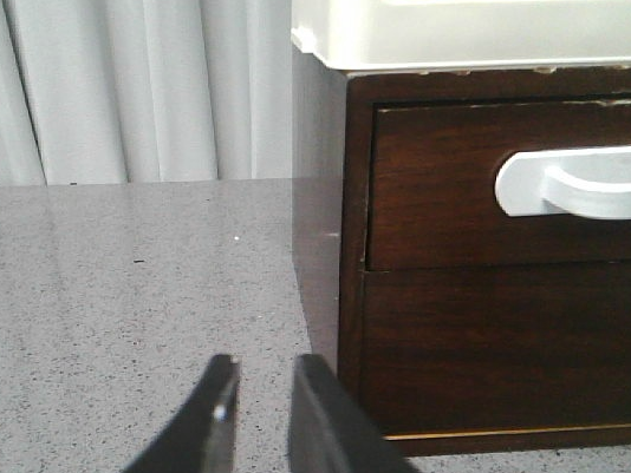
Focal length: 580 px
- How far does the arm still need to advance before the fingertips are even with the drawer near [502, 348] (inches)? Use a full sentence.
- Looking down the gripper's axis, the fingertips are behind the drawer by 6.3 inches.
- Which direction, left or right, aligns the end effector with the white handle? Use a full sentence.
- With respect to the fingers, the white handle is located on the right.
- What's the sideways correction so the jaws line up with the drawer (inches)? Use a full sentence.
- Measured sideways from the fingers, the position of the drawer is 4.8 inches right.
